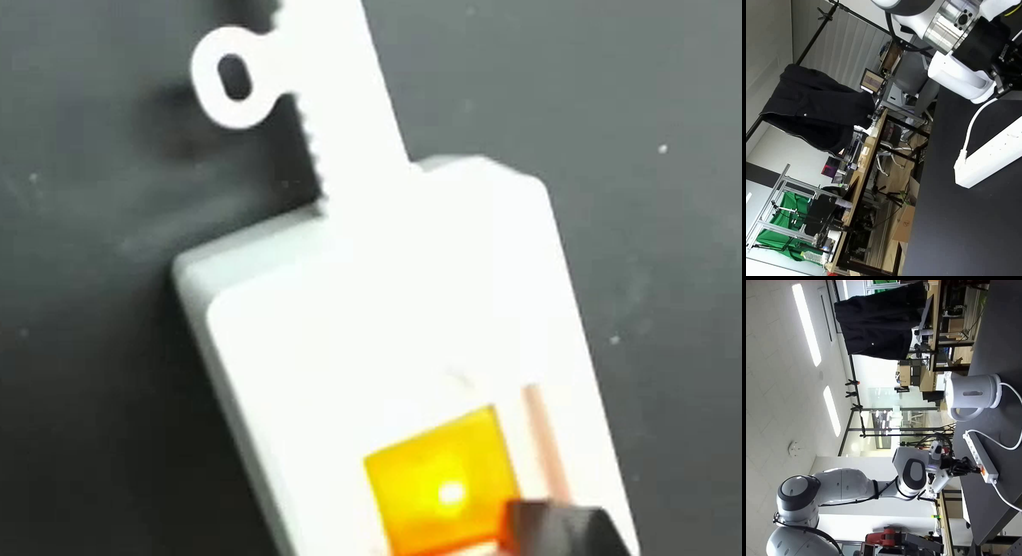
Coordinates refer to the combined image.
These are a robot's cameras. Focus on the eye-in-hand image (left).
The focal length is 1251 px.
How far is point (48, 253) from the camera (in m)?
0.198
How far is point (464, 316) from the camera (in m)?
0.180
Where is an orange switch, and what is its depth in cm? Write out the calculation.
Position in the image: (436, 486)
Edge pixels: (378, 510), (511, 467)
Span in the image = sqrt((511 - 378)^2 + (510 - 467)^2) = 140 px
Real span ≈ 2.1 cm
Depth = focal length * real span / span in the image = 1251 * 2.1 / 140 = 18.8 cm
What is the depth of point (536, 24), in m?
0.206
